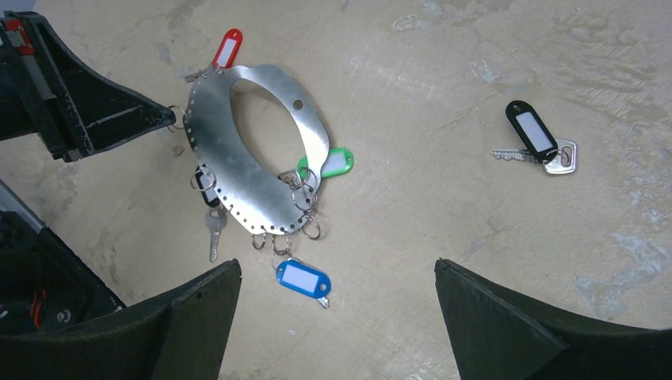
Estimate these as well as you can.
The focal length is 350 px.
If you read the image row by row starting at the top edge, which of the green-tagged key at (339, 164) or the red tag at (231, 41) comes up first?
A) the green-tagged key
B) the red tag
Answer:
B) the red tag
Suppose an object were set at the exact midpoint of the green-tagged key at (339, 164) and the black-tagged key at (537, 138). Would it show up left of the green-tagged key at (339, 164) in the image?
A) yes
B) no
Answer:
B) no
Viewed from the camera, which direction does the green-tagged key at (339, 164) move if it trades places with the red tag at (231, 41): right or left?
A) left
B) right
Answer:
A) left
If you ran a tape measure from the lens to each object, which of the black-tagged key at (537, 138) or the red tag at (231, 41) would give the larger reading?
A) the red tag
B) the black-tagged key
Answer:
A) the red tag
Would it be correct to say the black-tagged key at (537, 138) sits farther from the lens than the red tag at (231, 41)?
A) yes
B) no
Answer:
B) no
